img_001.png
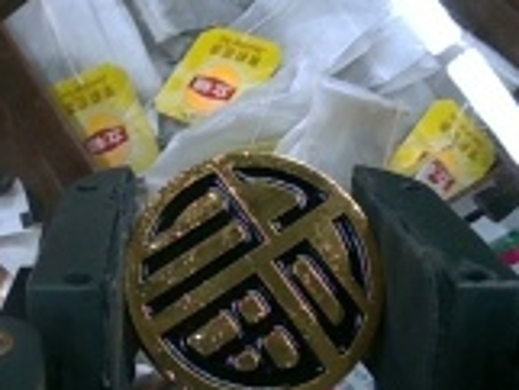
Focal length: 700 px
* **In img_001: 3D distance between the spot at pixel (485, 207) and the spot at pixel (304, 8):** 8.0 cm
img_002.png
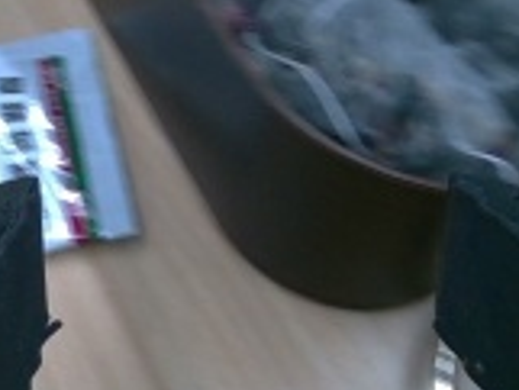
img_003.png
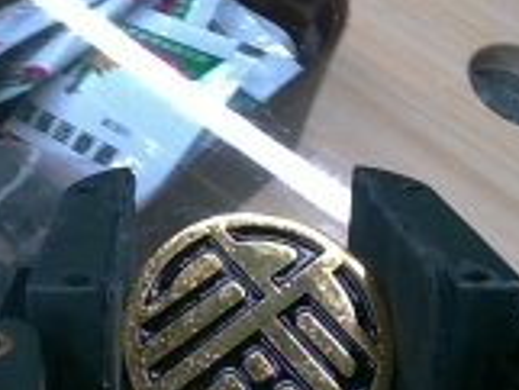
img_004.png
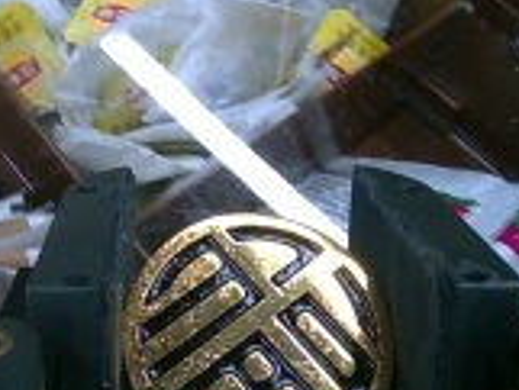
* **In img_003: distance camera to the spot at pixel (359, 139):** 29.0 cm
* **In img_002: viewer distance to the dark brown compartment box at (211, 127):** 15.5 cm
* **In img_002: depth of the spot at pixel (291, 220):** 15.0 cm
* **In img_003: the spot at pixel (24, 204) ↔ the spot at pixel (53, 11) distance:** 8.5 cm
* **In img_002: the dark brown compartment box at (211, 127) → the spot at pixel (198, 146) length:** 1.4 cm
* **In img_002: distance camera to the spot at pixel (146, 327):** 16.6 cm
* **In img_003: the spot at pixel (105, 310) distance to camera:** 7.1 cm
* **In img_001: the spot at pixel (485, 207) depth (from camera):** 21.6 cm
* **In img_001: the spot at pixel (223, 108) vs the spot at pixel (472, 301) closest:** The spot at pixel (472, 301)
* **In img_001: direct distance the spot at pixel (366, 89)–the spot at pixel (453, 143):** 3.2 cm
